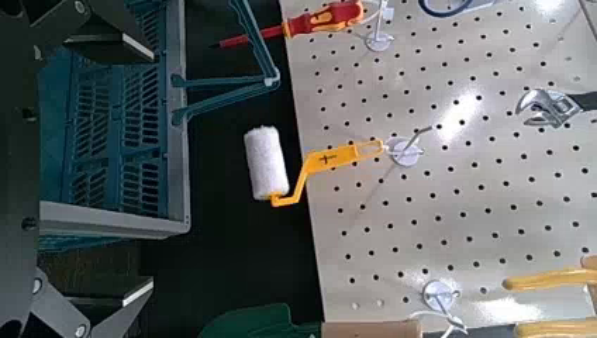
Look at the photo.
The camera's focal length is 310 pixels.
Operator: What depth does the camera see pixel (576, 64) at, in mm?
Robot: Approx. 383 mm.
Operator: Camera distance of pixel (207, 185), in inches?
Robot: Approx. 17.7 in.
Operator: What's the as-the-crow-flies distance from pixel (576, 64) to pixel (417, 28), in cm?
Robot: Approx. 20.1 cm.
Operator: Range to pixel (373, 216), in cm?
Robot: Approx. 38.5 cm.
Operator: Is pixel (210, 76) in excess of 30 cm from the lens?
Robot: Yep.
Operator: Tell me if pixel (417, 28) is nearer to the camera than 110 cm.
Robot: Yep.
